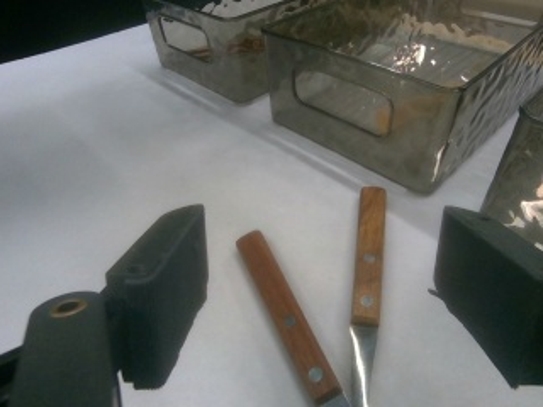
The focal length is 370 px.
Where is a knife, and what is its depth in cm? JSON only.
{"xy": [302, 345], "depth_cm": 16.3}
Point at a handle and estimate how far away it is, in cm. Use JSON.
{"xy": [372, 209], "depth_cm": 22.1}
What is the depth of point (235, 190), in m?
0.256
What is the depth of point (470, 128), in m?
0.235
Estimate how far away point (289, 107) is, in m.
0.289
